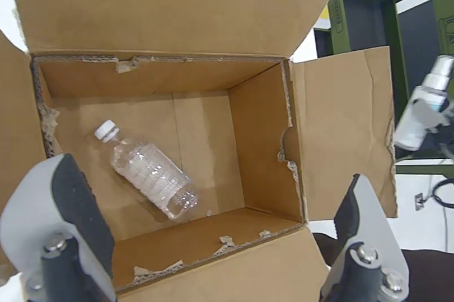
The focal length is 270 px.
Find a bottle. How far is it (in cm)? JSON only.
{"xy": [137, 160], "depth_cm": 39.6}
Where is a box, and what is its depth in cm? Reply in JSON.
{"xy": [165, 28], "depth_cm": 25.9}
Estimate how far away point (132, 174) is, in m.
0.393
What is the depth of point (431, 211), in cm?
214.0
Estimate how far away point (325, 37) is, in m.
1.062
